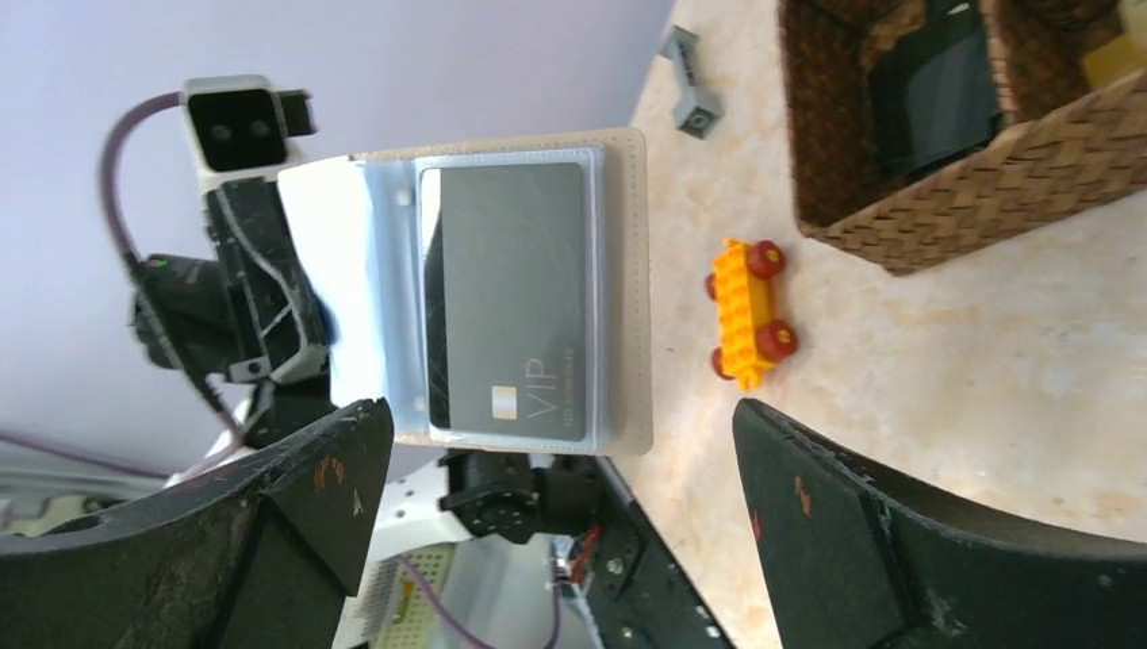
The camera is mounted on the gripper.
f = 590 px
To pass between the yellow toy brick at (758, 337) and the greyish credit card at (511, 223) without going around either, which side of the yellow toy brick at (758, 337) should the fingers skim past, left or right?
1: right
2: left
2
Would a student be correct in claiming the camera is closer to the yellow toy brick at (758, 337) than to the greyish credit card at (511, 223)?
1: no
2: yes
1
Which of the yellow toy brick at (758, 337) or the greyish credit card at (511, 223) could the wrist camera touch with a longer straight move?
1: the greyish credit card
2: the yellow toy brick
2
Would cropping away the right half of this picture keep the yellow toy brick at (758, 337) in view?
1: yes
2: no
2
